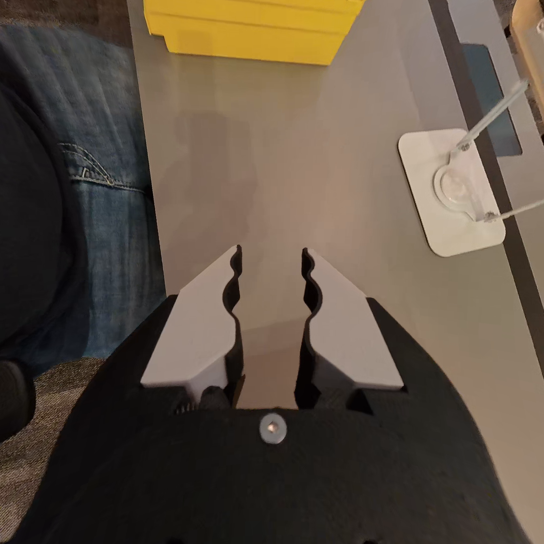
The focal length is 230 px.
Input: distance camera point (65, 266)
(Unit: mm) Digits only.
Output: 263
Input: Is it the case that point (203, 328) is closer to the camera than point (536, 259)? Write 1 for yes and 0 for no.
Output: 1
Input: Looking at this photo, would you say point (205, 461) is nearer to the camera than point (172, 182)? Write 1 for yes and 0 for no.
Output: 1
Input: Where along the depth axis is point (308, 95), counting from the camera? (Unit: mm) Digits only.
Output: 382
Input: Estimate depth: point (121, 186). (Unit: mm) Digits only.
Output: 328
